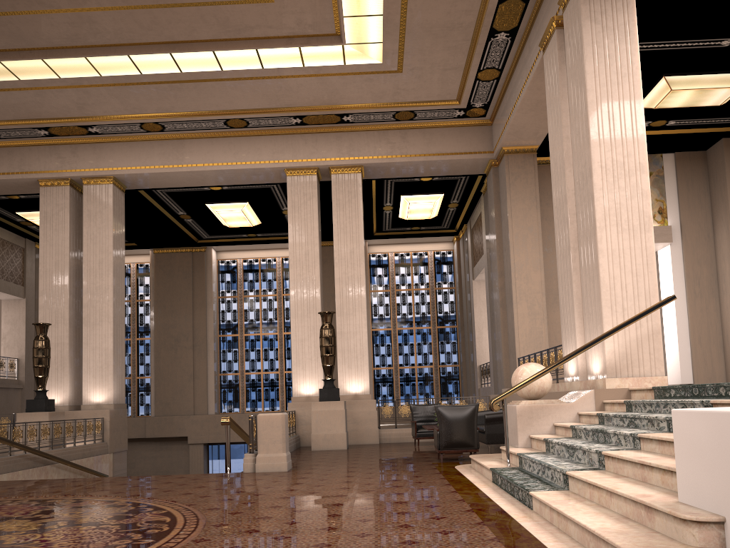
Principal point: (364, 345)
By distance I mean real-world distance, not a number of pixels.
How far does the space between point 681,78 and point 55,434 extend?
13130mm

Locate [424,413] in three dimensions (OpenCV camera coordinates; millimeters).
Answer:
(1231, 1391, 12985)

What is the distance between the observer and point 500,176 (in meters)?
14.2

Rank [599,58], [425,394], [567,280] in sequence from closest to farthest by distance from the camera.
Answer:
1. [599,58]
2. [567,280]
3. [425,394]

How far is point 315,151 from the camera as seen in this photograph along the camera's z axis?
47.3ft

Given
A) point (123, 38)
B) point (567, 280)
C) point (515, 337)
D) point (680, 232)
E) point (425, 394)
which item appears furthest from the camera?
point (425, 394)

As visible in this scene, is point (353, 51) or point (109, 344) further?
point (109, 344)

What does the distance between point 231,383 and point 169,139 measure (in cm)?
928

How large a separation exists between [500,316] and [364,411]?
12.3 feet

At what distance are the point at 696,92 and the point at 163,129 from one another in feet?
36.0

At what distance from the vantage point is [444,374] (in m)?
21.4

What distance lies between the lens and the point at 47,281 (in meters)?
14.5

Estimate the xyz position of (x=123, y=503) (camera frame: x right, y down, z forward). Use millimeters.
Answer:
(-2431, 1583, 6328)

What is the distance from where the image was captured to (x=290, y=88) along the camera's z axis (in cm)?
1278

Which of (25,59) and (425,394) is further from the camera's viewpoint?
(425,394)

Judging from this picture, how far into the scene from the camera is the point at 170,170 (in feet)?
47.4

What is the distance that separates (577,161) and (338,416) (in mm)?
6519

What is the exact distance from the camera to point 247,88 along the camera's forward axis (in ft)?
41.6

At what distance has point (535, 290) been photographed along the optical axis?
530 inches

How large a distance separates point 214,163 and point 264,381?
8.91 m

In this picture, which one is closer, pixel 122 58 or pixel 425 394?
pixel 122 58

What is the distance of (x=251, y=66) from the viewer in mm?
11889

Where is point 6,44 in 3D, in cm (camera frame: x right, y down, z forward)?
(-634, -533, 1110)
